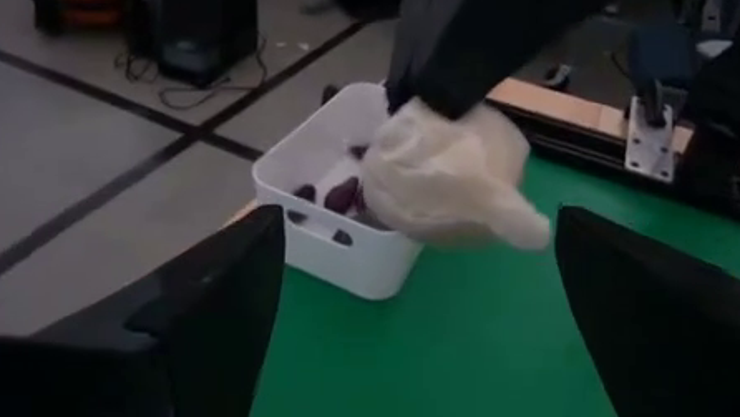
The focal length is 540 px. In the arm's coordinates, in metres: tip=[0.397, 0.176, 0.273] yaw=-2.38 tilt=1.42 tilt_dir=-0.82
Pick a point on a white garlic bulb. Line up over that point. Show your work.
White garlic bulb: at (447, 176)
Where the gripper would land: (430, 235)
Gap right in the image ≈ 0.001 m
Gap up in the image ≈ 0.001 m
Image right, in the arm's axes = (cos(yaw), sin(yaw)) = (cos(-2.38), sin(-2.38)) = (-0.724, -0.690)
Image up, in the arm's axes = (-sin(yaw), cos(yaw)) = (0.690, -0.724)
Move = gap right * image right + gap up * image up = 0.001 * (-0.724, -0.690) + 0.001 * (0.690, -0.724) = (0.000, -0.001) m
Target = tip + move = (0.397, 0.176) + (0.000, -0.001) = (0.397, 0.175) m
Distance to move = sqrt(0.000^2 + (-0.001)^2) = 0.001 m
Lined up already (within 0.02 m)? 0.001 < 0.02, so yes
